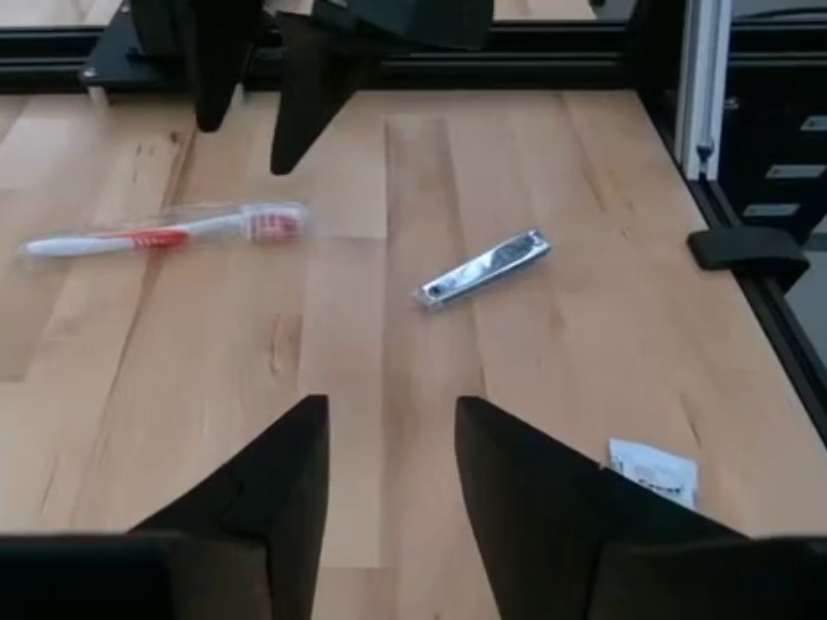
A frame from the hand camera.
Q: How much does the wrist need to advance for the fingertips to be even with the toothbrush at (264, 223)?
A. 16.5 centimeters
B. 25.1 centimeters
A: B
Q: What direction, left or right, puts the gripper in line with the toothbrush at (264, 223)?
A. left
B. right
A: A
